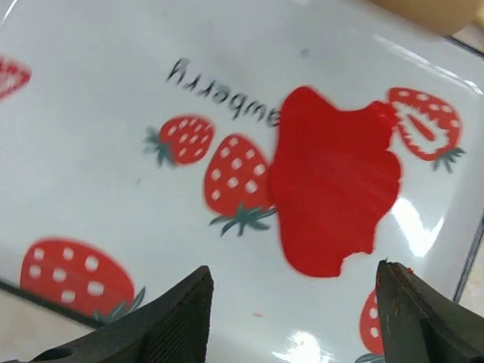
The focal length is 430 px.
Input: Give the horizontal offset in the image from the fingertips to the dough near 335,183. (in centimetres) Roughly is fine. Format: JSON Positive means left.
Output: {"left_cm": -2}
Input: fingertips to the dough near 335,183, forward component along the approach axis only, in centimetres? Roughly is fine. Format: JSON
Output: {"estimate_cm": 12}
